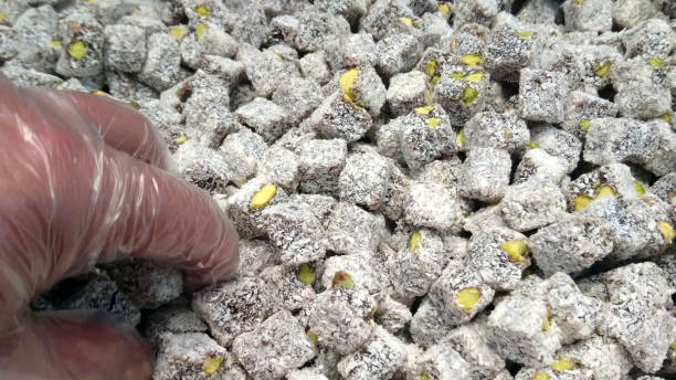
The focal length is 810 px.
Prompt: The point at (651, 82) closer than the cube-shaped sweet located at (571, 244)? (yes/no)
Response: no

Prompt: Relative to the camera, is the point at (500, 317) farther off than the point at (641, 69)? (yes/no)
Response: no

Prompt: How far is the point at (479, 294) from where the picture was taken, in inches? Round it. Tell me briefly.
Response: 10 inches, roughly.

